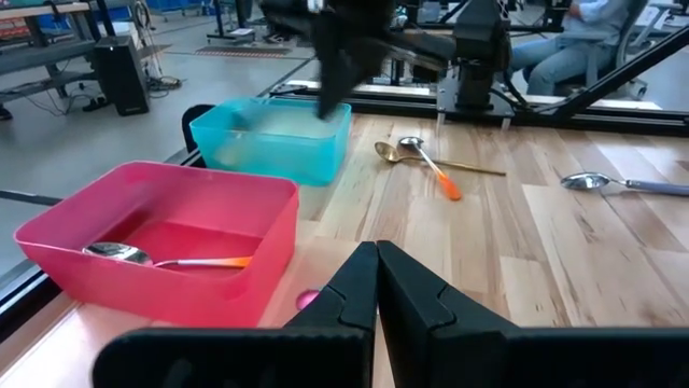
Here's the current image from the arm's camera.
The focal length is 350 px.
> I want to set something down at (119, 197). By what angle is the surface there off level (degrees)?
89 deg.
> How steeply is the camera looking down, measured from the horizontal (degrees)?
33 deg.
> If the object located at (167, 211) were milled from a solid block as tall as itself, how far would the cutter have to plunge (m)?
0.064 meters.
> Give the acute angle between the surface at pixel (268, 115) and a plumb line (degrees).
24 deg.
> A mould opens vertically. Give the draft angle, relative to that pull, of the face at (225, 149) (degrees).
2 deg.
